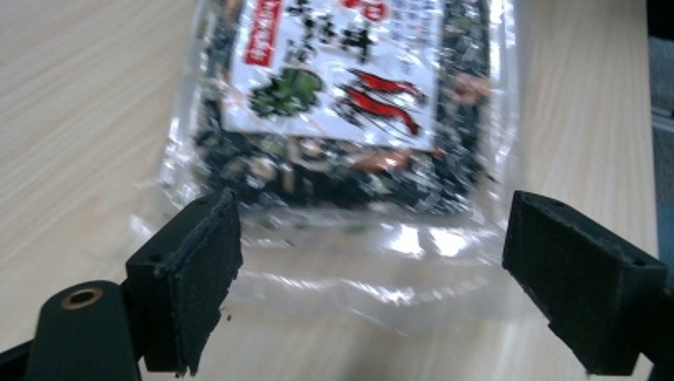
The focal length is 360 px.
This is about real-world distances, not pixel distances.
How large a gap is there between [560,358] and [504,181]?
3.44 inches

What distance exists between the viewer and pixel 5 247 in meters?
0.166

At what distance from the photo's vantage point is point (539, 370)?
0.139 metres

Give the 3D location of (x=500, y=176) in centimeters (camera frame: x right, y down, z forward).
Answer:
(8.9, -0.8, 19.2)

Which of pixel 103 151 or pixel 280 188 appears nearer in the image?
pixel 280 188

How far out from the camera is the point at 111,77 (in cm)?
23.7

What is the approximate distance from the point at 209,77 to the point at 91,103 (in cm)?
9.2

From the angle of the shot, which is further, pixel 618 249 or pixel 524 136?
pixel 524 136

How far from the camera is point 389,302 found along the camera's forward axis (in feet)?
0.504

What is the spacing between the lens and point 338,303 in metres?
0.153

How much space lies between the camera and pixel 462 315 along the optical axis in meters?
0.151

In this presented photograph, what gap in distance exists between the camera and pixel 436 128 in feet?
0.572

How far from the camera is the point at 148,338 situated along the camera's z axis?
6.4 cm

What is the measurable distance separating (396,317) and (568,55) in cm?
23.4

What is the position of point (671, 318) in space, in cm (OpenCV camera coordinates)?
(5.8, 2.2, 6.2)

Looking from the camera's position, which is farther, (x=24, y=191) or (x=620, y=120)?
(x=620, y=120)

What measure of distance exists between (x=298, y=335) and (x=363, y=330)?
26 millimetres

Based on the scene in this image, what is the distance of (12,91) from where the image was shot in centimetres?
22.7

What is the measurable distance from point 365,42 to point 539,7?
20.5cm

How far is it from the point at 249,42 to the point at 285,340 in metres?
0.145

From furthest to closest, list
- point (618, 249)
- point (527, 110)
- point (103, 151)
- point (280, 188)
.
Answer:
point (527, 110)
point (103, 151)
point (280, 188)
point (618, 249)

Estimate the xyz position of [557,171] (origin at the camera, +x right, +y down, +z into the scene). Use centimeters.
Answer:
(12.1, -1.1, 19.5)

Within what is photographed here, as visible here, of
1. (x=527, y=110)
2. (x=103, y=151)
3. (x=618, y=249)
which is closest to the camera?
(x=618, y=249)
